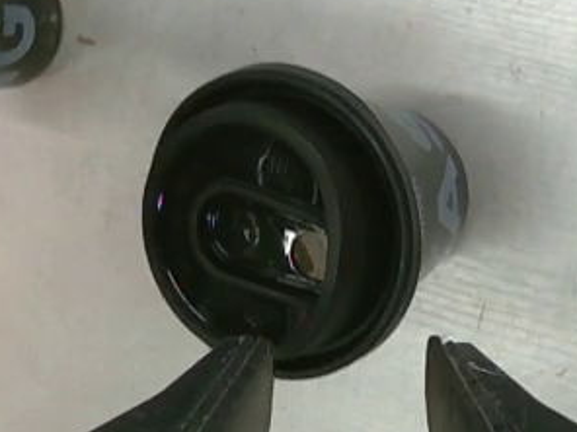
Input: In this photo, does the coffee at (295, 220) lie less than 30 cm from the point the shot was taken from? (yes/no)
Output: Yes
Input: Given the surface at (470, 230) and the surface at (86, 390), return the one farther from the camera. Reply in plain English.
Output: Comparing how far the surface at (470, 230) and the surface at (86, 390) are from the camera, the farther is the surface at (86, 390).
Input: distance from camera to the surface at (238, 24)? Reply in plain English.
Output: The surface at (238, 24) has a depth from the camera of 32.6 cm.
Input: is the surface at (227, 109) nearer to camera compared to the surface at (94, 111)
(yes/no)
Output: Yes
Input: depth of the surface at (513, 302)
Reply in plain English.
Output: In this image, the depth of the surface at (513, 302) is roughly 28.1 cm.
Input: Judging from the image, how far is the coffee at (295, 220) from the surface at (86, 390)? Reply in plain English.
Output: A straight line from the coffee at (295, 220) to the surface at (86, 390) would be 24.9 cm long.
